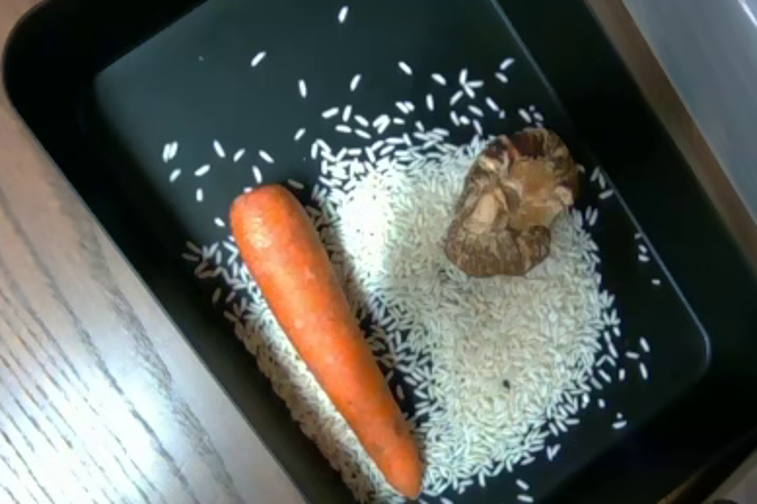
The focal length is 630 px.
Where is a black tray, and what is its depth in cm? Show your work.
Location: (129, 76)
Endpoints: (205, 361), (615, 57)
Apparent size = √((615 - 205)² + (361 - 57)²) = 510 px
True size ≈ 19.5 cm
Depth = focal length × true size / apparent size = 630 × 19.5 / 510 = 24.1 cm
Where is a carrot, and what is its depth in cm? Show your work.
Location: (273, 228)
Endpoints: (253, 192), (403, 493)
Apparent size = √((403 - 253)² + (493 - 192)²) = 336 px
True size ≈ 13.2 cm
Depth = focal length × true size / apparent size = 630 × 13.2 / 336 = 24.8 cm
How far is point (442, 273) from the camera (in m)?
0.262
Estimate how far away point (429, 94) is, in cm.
26.0
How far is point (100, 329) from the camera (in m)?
0.252
